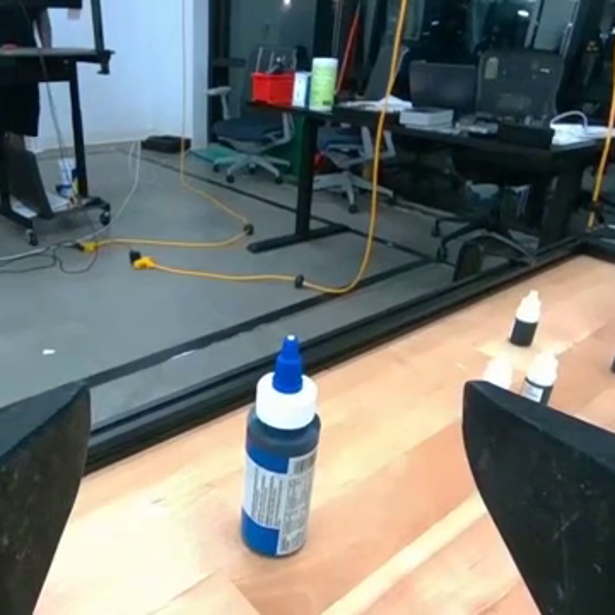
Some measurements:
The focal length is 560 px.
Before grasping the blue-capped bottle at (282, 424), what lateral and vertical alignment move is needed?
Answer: right: 13 millimetres and down: 74 millimetres
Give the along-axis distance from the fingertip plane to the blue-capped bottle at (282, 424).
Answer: 117 millimetres
